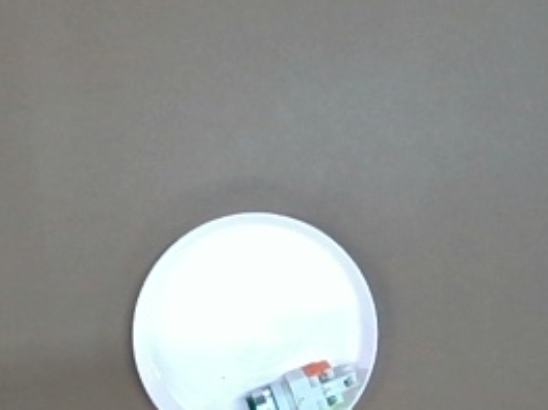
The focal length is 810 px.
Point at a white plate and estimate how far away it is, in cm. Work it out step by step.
Pixel: (230, 294)
Endpoints: (132, 335), (378, 335)
Size in pixels = 378 - 132 = 246 px
True size ≈ 18.7 cm
Distance = focal length * true size / size in pixels = 810 * 18.7 / 246 = 61.6 cm
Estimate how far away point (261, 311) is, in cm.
61.9
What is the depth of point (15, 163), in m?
0.617
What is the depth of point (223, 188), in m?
0.616
